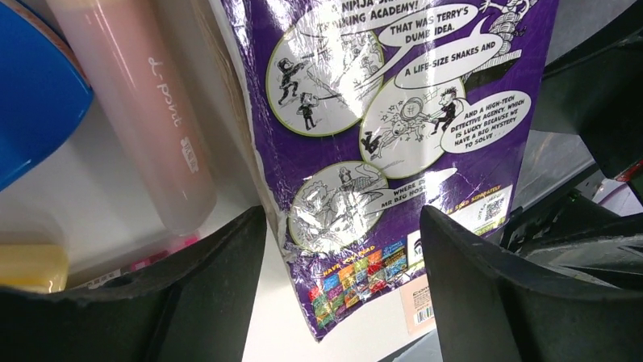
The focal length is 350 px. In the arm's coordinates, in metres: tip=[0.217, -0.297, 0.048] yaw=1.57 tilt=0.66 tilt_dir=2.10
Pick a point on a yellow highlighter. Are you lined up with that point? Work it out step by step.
Yellow highlighter: at (34, 264)
Going straight down, the gripper lands at: (343, 212)
Gap right in the image: about -0.102 m
Gap up in the image: about 0.014 m (measured parallel to the ground, though from here the point appears below the landing spot)
Image right, in the arm's axes = (cos(yaw), sin(yaw)) = (cos(1.57), sin(1.57)) = (0.001, 1.000)
Image up, in the arm's axes = (-sin(yaw), cos(yaw)) = (-1.000, 0.001)
Move = gap right * image right + gap up * image up = -0.102 * (0.001, 1.000) + 0.014 * (-1.000, 0.001) = (-0.014, -0.102) m
Goal = tip + move = (0.217, -0.297) + (-0.014, -0.102) = (0.203, -0.399) m
Distance to move = sqrt((-0.014)^2 + (-0.102)^2) = 0.103 m
Lined up (within 0.02 m)? 0.103 >= 0.02, so no
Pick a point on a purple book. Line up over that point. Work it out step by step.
Purple book: at (390, 62)
Going straight down, the gripper lands at: (343, 212)
Gap right in the image: about 0.011 m
Gap up in the image: about 0.065 m
Image right, in the arm's axes = (cos(yaw), sin(yaw)) = (cos(1.57), sin(1.57)) = (0.001, 1.000)
Image up, in the arm's axes = (-sin(yaw), cos(yaw)) = (-1.000, 0.001)
Move = gap right * image right + gap up * image up = 0.011 * (0.001, 1.000) + 0.065 * (-1.000, 0.001) = (-0.065, 0.011) m
Goal = tip + move = (0.217, -0.297) + (-0.065, 0.011) = (0.152, -0.286) m
Distance to move = sqrt((-0.065)^2 + 0.011^2) = 0.066 m
Lined up to begin with (within 0.02 m)? 0.066 >= 0.02, so no
